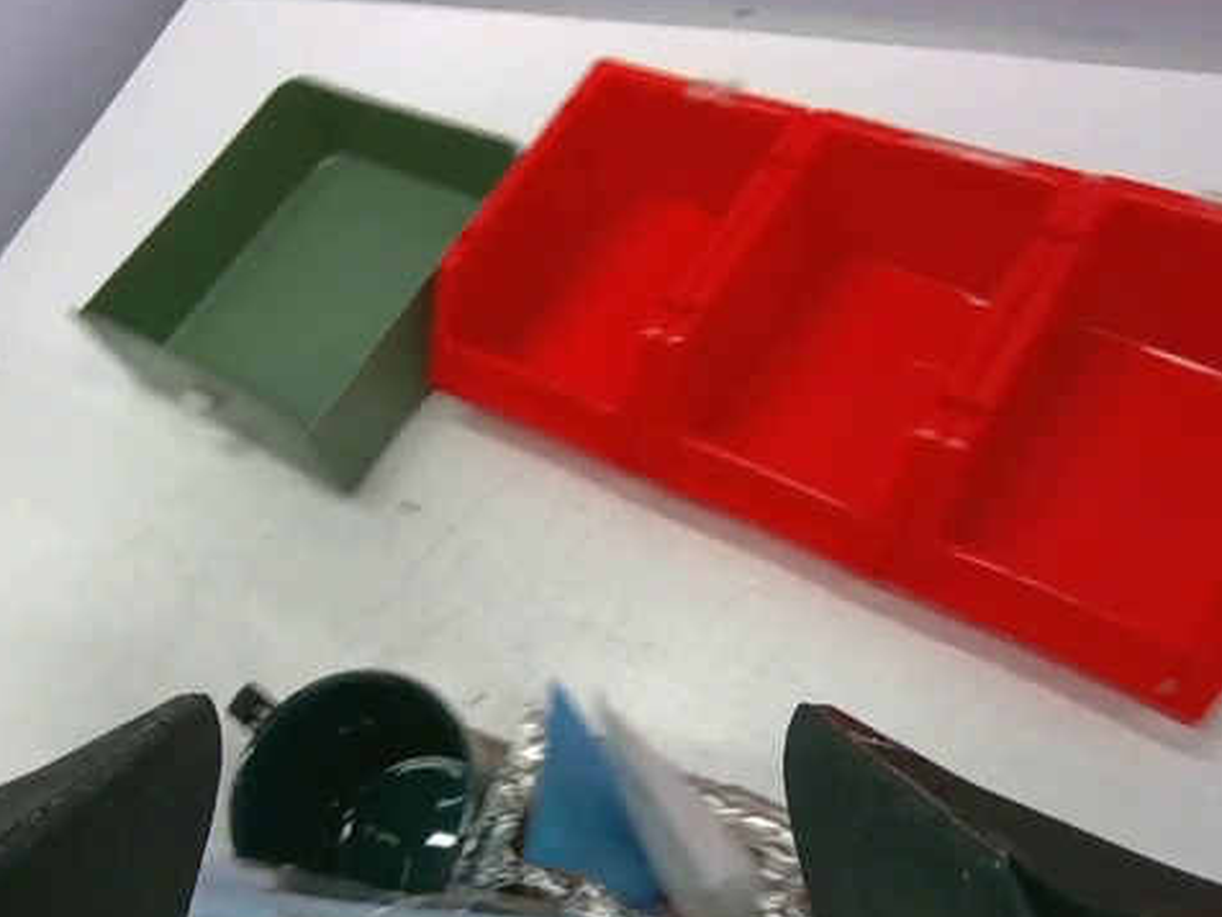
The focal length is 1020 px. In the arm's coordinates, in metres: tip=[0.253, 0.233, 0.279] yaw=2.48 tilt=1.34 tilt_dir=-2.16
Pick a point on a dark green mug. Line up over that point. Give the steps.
Dark green mug: pixel (355, 787)
Spot straight below the gripper: (667, 910)
Error right in the image ≈ -0.134 m
Error up in the image ≈ 0.064 m
Image right, in the arm's axes = (cos(yaw), sin(yaw)) = (cos(2.48), sin(2.48)) = (-0.789, 0.614)
Image up, in the arm's axes = (-sin(yaw), cos(yaw)) = (-0.614, -0.789)
Move = error right * image right + error up * image up = -0.134 * (-0.789, 0.614) + 0.064 * (-0.614, -0.789) = (0.066, -0.133) m
New position = tip + move = (0.253, 0.233) + (0.066, -0.133) = (0.319, 0.100) m
Distance to move = sqrt(0.066^2 + (-0.133)^2) = 0.148 m
Lined up before the move (within 0.02 m)? 0.148 >= 0.02, so no
